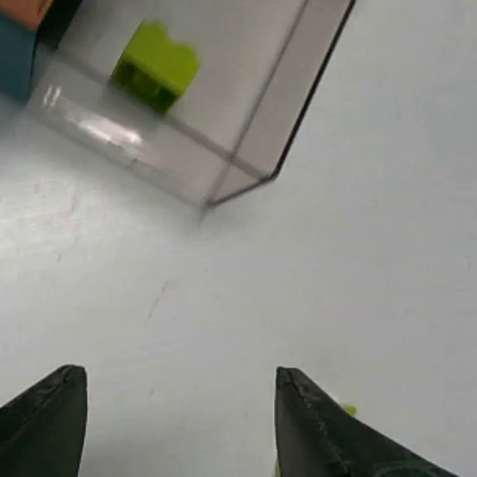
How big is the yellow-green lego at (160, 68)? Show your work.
True size ≈ 3.1 cm
Endpoints: (127, 46), (188, 87)
Size in the image = √((188 - 127)² + (87 - 46)²) = 73 px
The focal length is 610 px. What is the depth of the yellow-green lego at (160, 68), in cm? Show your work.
Depth = focal length · true size / size in the image = 610 · 3.1 / 73 = 25.9 cm
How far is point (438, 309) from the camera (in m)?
0.359
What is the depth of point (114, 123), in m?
0.301
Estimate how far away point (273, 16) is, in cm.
33.0
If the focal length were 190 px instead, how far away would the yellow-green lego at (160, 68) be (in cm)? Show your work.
Depth = focal length · true size / size in the image = 190 · 3.1 / 73 = 8.1 cm
